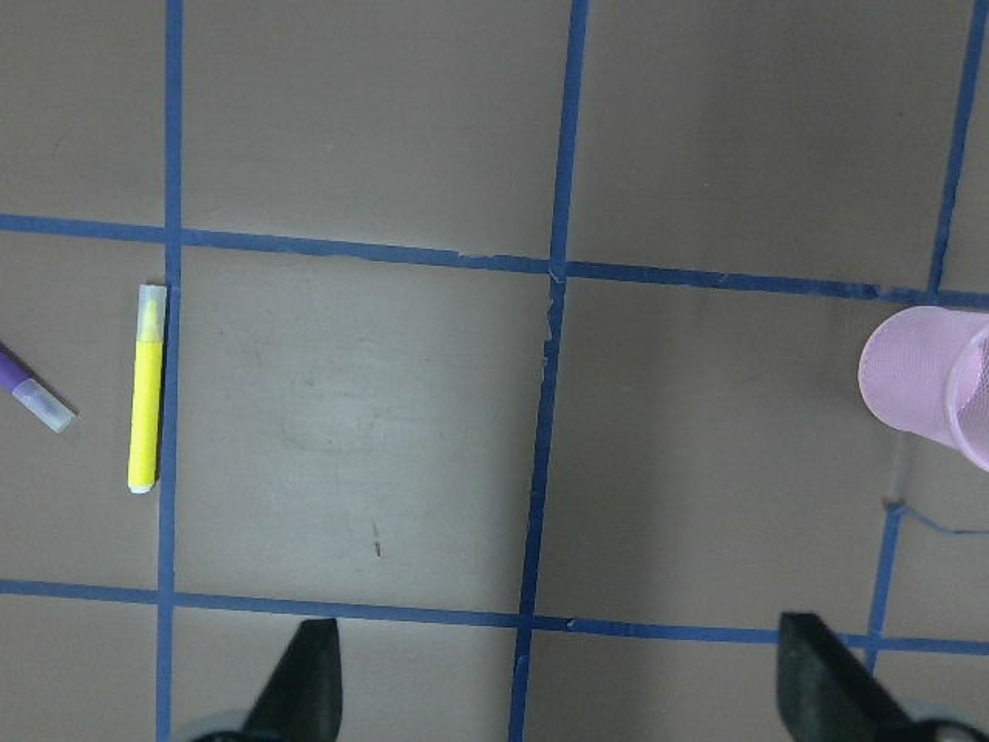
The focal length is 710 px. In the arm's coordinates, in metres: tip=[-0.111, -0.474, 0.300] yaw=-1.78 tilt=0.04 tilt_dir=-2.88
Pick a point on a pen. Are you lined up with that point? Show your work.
Pen: at (142, 464)
Where the gripper would land: (508, 393)
Gap right in the image ≈ -0.236 m
Gap up in the image ≈ -0.043 m
Image right, in the arm's axes = (cos(yaw), sin(yaw)) = (cos(-1.78), sin(-1.78)) = (-0.208, -0.978)
Image up, in the arm's axes = (-sin(yaw), cos(yaw)) = (0.978, -0.208)
Move = gap right × image right + gap up × image up = -0.236 × (-0.208, -0.978) + (-0.043) × (0.978, -0.208) = (0.007, 0.240) m
New position = tip + move = (-0.111, -0.474) + (0.007, 0.240) = (-0.104, -0.234) m
Distance to move = √(0.007² + 0.240²) = 0.240 m
Lined up (within 0.02 m)? 0.240 ≥ 0.02, so no
